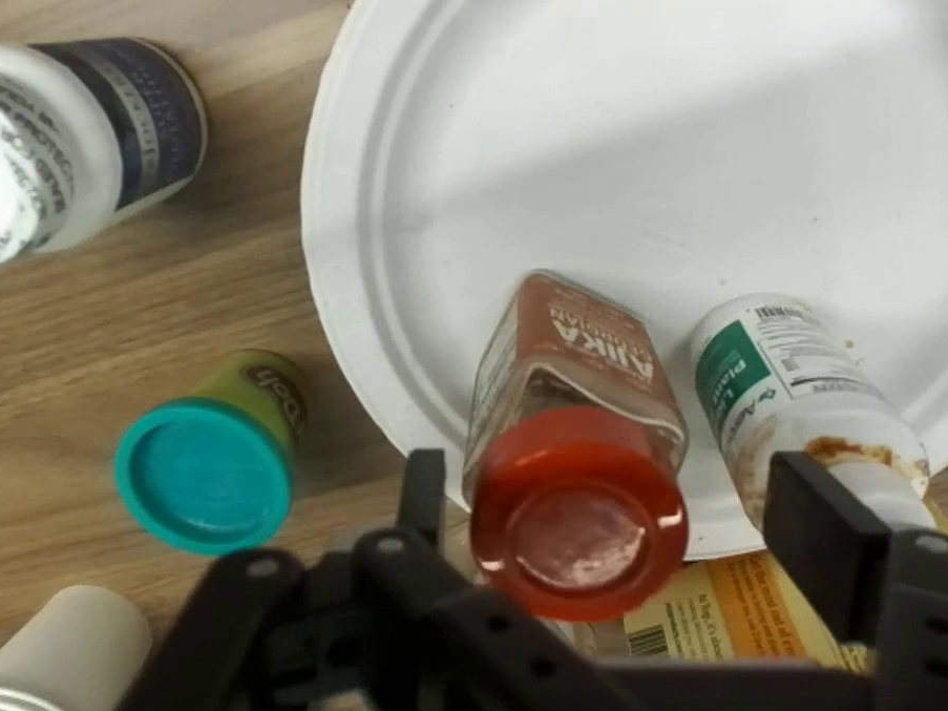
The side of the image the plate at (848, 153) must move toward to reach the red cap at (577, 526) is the left.
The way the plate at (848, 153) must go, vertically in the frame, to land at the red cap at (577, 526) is down.
